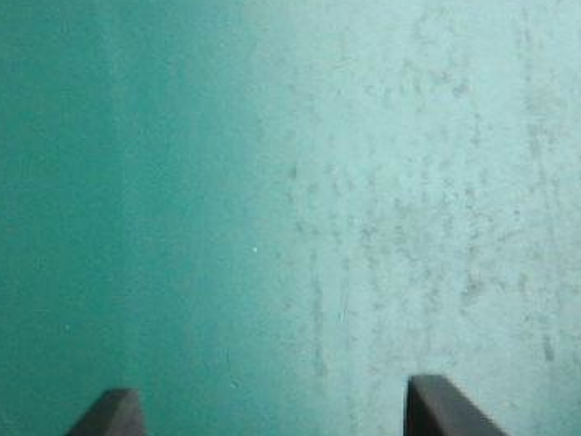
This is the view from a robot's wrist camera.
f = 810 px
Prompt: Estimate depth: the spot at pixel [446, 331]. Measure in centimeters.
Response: 29.3 cm

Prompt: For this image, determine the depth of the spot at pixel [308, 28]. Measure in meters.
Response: 0.326 m

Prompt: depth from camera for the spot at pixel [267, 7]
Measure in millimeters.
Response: 328 mm

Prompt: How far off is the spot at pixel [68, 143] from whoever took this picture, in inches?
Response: 12.3 in

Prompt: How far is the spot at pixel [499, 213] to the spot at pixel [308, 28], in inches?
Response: 4.1 in

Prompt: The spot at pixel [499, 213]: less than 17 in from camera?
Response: yes

